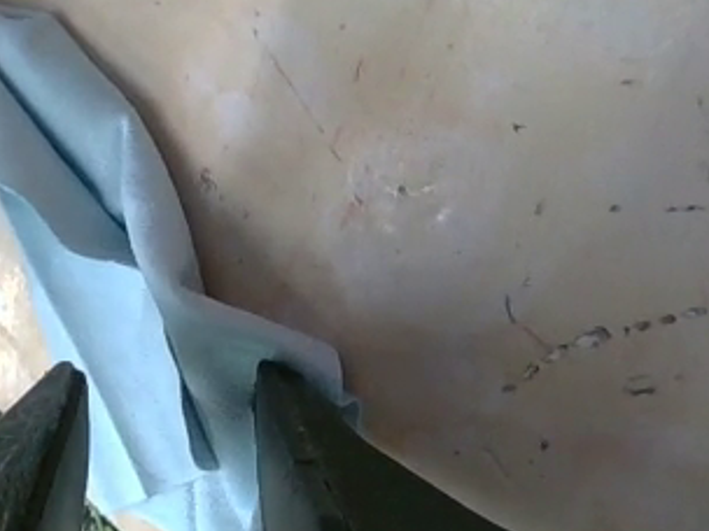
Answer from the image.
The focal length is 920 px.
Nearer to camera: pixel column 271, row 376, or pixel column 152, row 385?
pixel column 271, row 376
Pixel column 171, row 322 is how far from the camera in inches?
5.6
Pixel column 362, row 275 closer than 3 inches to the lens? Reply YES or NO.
NO
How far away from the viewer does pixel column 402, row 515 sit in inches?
3.4
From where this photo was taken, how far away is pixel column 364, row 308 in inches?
5.5
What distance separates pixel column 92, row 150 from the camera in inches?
6.1
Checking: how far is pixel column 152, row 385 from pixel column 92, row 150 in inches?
1.7
